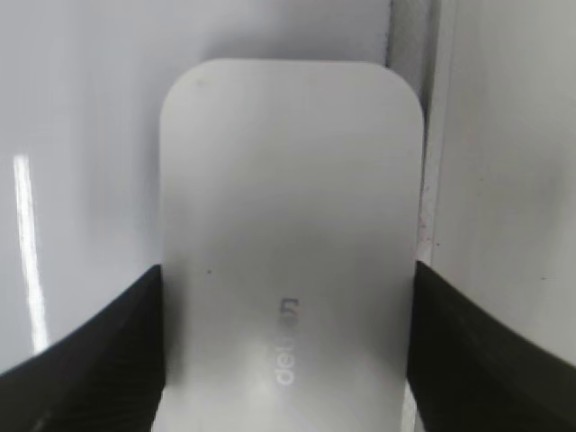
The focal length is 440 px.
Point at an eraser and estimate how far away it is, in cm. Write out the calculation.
Location: (290, 244)
Edges: (163, 245), (414, 249)
Span in the image = sqrt((414 - 163)^2 + (249 - 245)^2) = 251 px
Physical span: about 5.9 cm
Distance from the camera = focal length * physical span / span in the image = 440 * 5.9 / 251 = 10.3 cm
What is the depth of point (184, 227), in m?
0.103
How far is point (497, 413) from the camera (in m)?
0.070
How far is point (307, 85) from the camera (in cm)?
9.9
